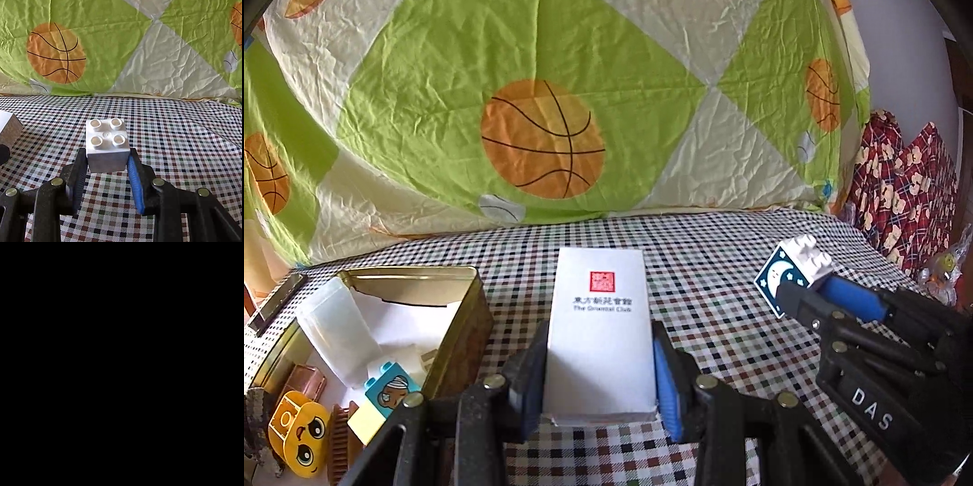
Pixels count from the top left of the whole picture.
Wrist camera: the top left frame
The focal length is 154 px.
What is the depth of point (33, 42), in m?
0.322
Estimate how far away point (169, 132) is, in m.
0.276
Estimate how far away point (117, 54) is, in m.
0.338
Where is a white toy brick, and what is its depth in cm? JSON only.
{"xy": [107, 144], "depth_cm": 10.6}
